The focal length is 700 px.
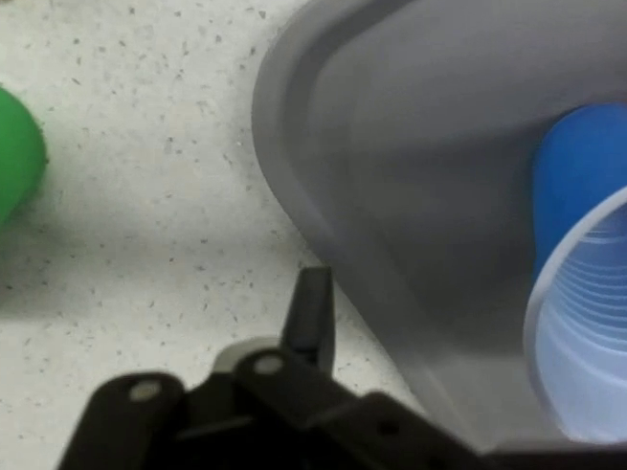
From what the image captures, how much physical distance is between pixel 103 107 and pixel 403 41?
0.409 feet

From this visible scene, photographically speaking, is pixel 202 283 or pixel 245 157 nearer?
pixel 245 157

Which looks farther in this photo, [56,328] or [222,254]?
[56,328]

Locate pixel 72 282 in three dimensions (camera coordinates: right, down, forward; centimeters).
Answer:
(-10.8, 2.1, 33.0)

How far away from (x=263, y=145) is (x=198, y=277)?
79 mm

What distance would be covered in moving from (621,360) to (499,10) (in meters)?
0.132

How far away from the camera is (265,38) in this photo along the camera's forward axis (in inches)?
10.68

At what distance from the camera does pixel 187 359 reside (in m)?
0.339

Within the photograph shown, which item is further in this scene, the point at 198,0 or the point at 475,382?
the point at 475,382

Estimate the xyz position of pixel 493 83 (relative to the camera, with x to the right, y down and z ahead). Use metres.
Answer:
(0.069, -0.058, 0.261)

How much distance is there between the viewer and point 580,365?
202mm

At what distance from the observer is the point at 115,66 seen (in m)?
0.285

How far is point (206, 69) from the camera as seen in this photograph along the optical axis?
0.280 m

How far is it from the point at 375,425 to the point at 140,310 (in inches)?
10.06

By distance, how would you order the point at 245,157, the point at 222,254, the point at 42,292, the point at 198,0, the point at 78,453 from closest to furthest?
the point at 78,453 → the point at 198,0 → the point at 245,157 → the point at 222,254 → the point at 42,292

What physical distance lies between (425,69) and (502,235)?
0.252 feet

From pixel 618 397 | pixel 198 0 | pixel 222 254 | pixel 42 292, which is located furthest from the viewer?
pixel 42 292

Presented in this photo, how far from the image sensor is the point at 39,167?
0.303m

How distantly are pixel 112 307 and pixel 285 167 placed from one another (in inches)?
4.57

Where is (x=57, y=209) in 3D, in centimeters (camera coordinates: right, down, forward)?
(-10.9, -1.1, 31.6)

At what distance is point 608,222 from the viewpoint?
0.268 metres

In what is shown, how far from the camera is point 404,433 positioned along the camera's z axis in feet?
0.293

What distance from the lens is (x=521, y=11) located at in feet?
0.817
